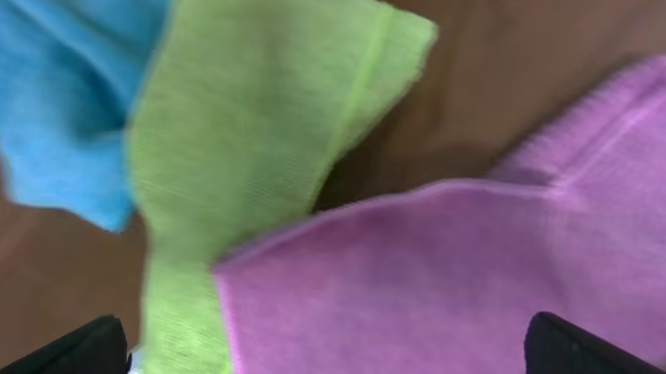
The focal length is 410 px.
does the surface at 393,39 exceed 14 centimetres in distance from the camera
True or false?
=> True
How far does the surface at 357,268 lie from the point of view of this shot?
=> Somewhere near 21.0 centimetres.
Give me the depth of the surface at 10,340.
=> 25.3 centimetres from the camera.
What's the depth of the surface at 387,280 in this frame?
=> 21.4 centimetres, roughly.
